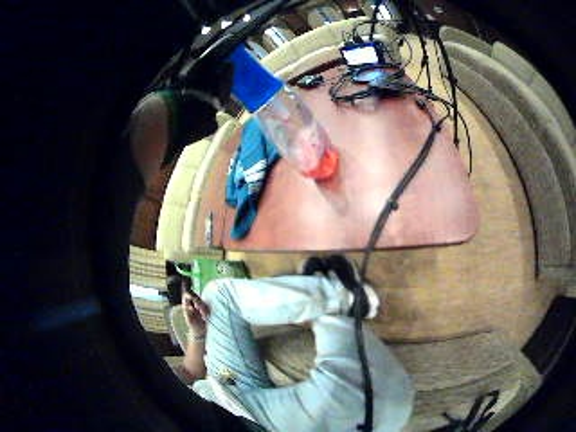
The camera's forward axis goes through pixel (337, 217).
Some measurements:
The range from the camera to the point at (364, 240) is 199 mm.
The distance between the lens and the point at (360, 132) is 242 mm.
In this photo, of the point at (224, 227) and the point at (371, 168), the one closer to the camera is the point at (371, 168).
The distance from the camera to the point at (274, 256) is 828 mm.
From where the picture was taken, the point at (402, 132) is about 208 mm away.
